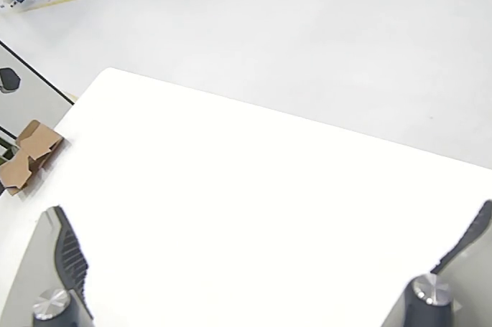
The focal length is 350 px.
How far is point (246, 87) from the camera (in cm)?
158.3
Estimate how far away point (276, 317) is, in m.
0.307
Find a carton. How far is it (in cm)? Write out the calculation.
Location: (36, 141)
Edge pixels: (2, 184), (49, 127)
Size in pixels = √((49 - 2)² + (184 - 127)²) = 74 px
Actual size ≈ 14.7 cm
Distance from the camera = focal length · actual size / size in pixels = 350 · 14.7 / 74 = 69.5 cm
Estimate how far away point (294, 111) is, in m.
1.355
